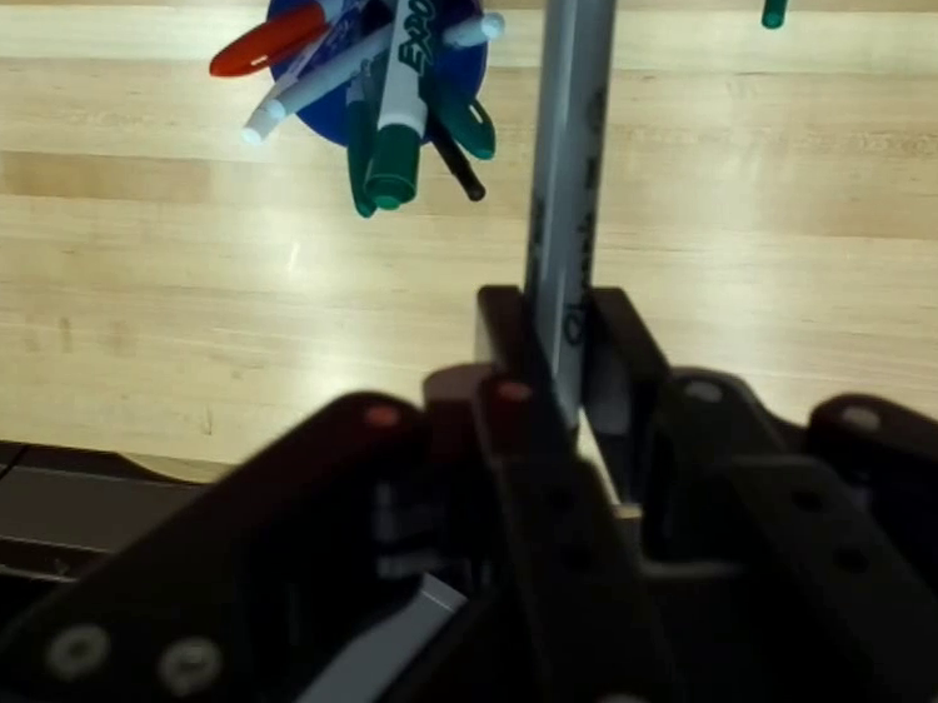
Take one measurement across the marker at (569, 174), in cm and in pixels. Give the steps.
True size ≈ 1.1 cm
Opposite edges: (533, 172), (599, 177)
Size in the image = √((599 - 533)² + (177 - 172)²) = 66 px
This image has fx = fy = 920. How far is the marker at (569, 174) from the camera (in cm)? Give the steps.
Depth = focal length × true size / size in the image = 920 × 1.1 / 66 = 15.3 cm
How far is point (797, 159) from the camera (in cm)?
42.0
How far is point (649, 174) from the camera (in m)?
0.436
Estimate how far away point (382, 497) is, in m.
0.113
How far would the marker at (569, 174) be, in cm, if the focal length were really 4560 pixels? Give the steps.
Depth = focal length × true size / size in the image = 4560 × 1.1 / 66 = 76.0 cm
